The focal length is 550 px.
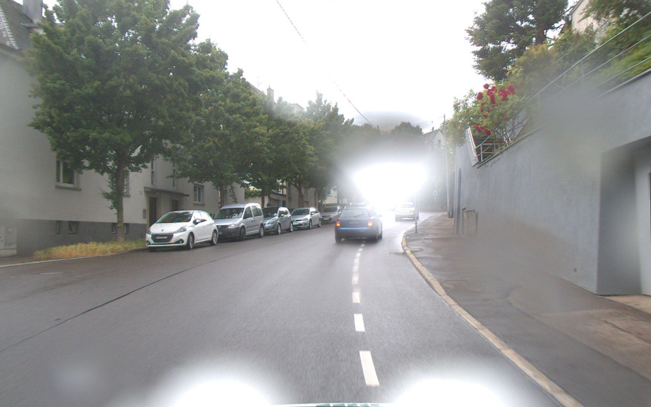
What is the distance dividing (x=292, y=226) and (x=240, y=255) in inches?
725

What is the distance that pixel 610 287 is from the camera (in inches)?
346

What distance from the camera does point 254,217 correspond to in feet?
92.3

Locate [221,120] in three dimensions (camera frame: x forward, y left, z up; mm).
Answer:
(29411, 5885, 4051)

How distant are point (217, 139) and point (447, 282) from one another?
20.7 meters

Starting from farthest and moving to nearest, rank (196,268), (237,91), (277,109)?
(277,109)
(237,91)
(196,268)

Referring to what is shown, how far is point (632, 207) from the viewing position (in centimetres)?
886

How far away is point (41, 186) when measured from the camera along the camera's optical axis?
22.3m

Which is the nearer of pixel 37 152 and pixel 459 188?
pixel 37 152

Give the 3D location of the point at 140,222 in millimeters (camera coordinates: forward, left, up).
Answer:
(29155, 10117, -1130)

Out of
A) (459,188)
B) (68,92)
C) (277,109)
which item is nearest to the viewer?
(68,92)

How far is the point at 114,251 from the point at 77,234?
5888 mm

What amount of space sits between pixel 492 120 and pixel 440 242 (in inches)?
252

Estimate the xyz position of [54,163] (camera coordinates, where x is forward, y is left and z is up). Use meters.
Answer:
(23.08, 11.64, 1.46)

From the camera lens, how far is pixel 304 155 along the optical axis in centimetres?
3955

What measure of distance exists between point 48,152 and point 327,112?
34.2m

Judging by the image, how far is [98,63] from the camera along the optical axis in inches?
748

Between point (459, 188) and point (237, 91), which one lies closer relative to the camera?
point (459, 188)

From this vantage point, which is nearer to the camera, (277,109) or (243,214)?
(243,214)

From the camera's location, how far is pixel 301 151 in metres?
38.9

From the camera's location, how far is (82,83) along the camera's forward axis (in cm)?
1954

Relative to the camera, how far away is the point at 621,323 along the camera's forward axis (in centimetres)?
660

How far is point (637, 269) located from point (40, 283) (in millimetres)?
10528
